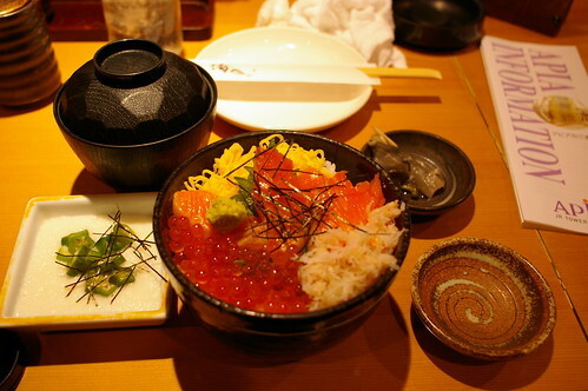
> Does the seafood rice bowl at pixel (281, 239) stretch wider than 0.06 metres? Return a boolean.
True
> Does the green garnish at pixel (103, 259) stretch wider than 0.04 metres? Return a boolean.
True
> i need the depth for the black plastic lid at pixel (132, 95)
16.6 inches.
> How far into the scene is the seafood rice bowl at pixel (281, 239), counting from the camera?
Depth: 14.7 inches.
